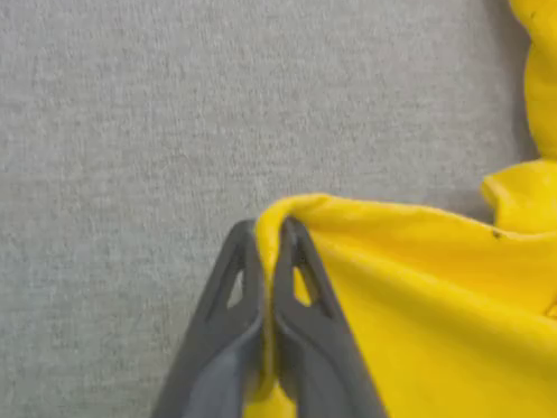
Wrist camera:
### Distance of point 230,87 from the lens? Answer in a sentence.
The distance from the camera to point 230,87 is 0.198 m.

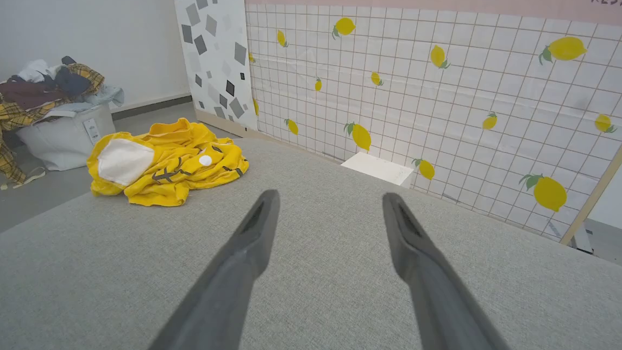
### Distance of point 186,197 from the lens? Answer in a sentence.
The distance from the camera to point 186,197 is 0.372 m.

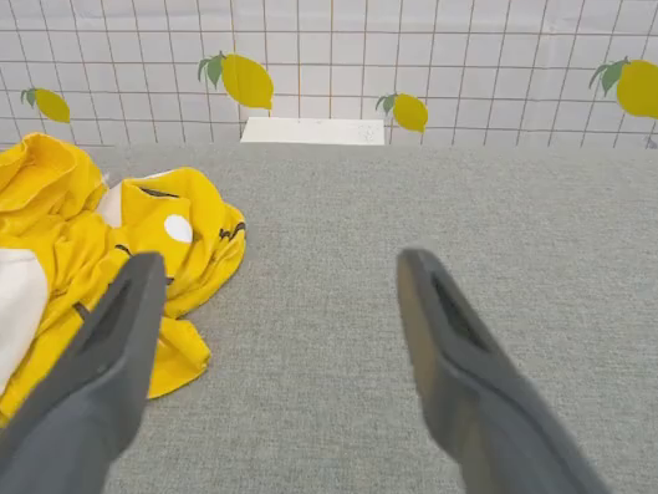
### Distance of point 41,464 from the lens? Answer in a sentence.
The distance from the camera to point 41,464 is 0.065 m.

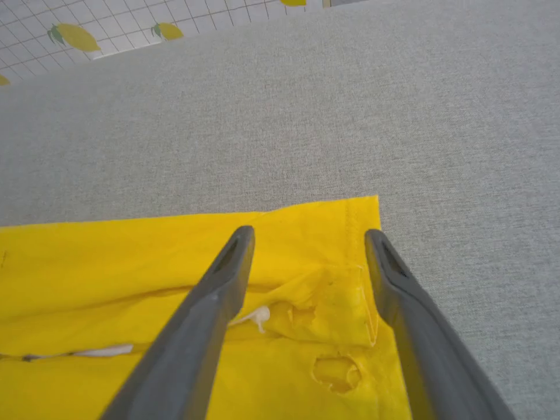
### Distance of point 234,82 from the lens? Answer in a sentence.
The distance from the camera to point 234,82 is 0.259 m.

